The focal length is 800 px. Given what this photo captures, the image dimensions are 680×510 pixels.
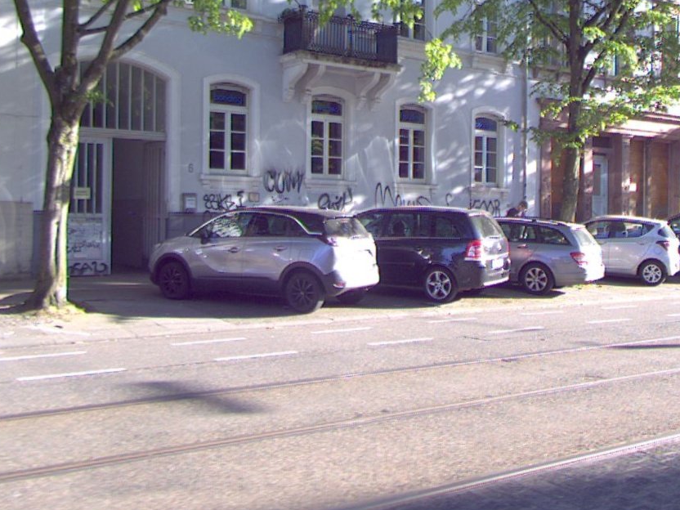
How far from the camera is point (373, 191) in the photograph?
20.6 m

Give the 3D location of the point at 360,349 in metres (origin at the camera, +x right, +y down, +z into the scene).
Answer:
(0.23, 1.00, 9.02)

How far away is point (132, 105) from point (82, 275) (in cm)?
495

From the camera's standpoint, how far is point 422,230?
1422cm

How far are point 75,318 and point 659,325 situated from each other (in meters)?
8.13

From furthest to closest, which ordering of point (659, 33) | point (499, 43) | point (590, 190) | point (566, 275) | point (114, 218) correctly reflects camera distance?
point (590, 190) → point (499, 43) → point (114, 218) → point (659, 33) → point (566, 275)

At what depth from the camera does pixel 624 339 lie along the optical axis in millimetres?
9761

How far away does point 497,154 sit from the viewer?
2305 centimetres

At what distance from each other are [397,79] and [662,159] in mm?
11939

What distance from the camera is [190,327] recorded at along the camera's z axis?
11.0 metres

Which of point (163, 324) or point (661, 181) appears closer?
point (163, 324)

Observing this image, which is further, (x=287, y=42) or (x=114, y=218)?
(x=114, y=218)

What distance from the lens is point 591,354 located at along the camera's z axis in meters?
8.75

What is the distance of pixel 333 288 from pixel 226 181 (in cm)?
667

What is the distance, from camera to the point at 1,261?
15.9m

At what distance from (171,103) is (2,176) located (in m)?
3.74

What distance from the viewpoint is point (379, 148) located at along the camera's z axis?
20696 millimetres

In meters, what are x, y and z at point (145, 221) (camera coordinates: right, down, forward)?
(-4.40, -0.76, 18.53)

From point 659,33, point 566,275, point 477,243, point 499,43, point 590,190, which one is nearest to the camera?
point 477,243

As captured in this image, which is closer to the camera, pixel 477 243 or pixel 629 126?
pixel 477 243

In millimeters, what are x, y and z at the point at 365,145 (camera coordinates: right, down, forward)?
(678, -2695, 20417)

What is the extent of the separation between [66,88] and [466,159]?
12851mm

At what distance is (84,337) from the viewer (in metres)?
10.3
